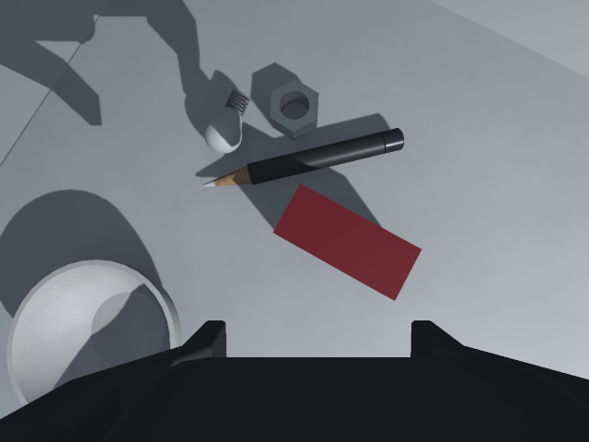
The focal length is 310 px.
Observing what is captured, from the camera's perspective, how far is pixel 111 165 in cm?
22.5

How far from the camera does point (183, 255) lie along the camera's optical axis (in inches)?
8.54

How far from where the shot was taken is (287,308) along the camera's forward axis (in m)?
0.211

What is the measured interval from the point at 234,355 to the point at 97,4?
0.938ft

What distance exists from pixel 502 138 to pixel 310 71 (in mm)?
145

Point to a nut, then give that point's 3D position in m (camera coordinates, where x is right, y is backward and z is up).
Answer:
(288,98), at (-0.004, -0.216, 0.086)

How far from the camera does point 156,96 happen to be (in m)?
0.229

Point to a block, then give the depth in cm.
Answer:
(347,241), 17.2 cm

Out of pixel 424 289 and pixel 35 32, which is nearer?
pixel 424 289

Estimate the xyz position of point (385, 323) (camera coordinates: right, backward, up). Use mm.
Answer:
(61, -208, -69)

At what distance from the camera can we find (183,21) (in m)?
0.235

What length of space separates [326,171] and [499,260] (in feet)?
0.436

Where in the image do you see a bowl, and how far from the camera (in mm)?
(86, 325), 208 mm

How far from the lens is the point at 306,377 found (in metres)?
0.038

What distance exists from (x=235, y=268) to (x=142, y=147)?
112mm

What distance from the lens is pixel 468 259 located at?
211 mm

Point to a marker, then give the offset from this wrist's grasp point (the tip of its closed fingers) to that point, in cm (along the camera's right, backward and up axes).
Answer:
(314, 158), offset (0.5, -9.7, 8.5)

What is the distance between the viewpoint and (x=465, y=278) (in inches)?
8.24

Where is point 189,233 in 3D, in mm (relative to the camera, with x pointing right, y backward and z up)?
(-75, -218, -9)

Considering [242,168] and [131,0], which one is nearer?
[242,168]

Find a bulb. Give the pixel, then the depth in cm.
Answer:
[226, 124], 20.0 cm
